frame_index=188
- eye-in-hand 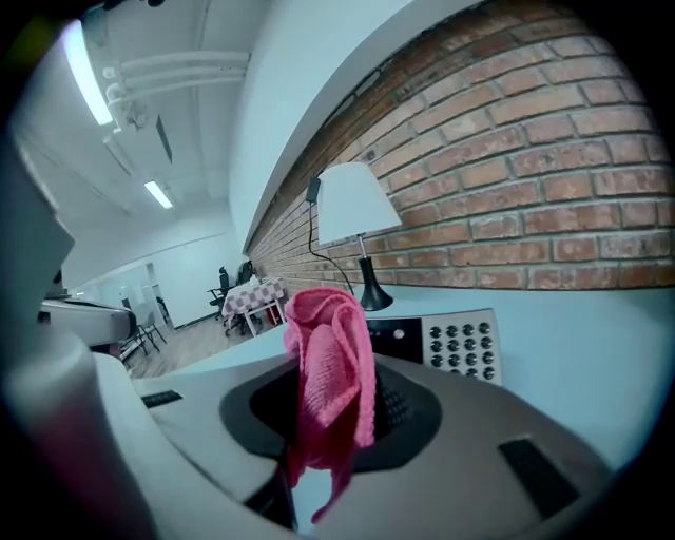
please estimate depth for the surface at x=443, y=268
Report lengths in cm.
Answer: It's roughly 37.8 cm from the lens.
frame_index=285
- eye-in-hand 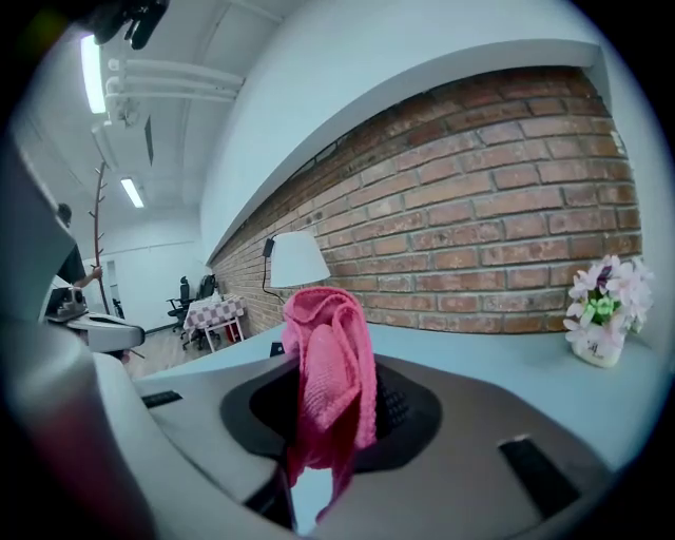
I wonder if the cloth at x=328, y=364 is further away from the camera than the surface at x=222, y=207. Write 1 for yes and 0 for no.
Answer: 0
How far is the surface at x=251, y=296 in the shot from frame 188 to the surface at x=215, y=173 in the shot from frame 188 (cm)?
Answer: Estimated: 296.9 cm.
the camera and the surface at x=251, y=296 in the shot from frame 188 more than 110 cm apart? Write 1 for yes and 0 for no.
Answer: 1
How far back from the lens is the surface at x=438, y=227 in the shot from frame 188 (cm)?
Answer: Its depth is about 36.1 cm.
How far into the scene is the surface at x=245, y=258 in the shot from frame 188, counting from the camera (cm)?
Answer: About 371.3 cm from the camera.
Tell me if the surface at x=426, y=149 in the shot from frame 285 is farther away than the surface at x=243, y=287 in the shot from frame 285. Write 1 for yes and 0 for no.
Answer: 0
